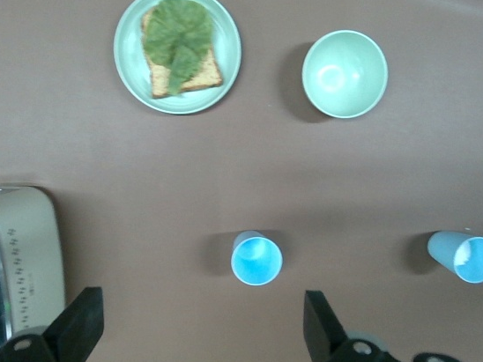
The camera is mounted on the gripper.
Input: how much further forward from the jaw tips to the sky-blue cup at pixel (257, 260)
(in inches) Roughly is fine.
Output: 16
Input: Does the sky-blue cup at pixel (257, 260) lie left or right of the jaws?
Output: right
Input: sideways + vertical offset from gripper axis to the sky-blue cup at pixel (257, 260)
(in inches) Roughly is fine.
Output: 3 right; 4 down
